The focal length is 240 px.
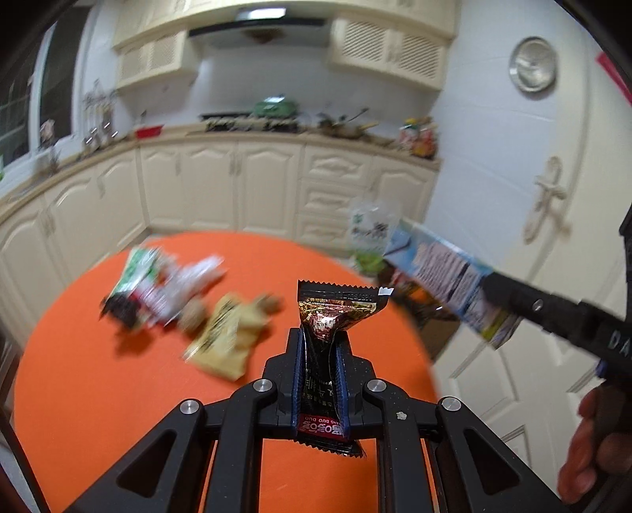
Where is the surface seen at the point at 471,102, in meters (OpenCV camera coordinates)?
(0.821, -0.953, 0.903)

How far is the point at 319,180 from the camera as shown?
1495 millimetres

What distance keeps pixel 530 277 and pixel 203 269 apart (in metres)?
0.764

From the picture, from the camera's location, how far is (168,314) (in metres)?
0.281

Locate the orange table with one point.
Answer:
[99,375]

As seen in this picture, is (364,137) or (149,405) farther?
(364,137)

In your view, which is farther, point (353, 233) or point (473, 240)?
point (353, 233)

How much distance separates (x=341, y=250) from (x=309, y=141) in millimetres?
797

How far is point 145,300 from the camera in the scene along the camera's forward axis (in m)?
0.271

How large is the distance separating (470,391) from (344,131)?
1.604m

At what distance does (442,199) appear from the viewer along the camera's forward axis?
1.297 meters

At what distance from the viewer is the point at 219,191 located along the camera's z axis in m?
1.563

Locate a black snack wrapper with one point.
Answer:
(334, 316)

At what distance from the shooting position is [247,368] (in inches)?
10.32

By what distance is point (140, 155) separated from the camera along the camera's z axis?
4.459 ft

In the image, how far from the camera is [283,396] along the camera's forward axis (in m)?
0.078

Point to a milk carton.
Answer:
[446, 280]

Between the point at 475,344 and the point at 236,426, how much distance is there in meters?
0.873

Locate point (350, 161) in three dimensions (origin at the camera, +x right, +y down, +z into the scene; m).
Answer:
(0.199, -0.721, 1.410)

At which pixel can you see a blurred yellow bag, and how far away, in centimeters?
(227, 339), 26.5 centimeters

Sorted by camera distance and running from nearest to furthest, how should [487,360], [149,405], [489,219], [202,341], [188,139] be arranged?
[149,405]
[202,341]
[487,360]
[489,219]
[188,139]
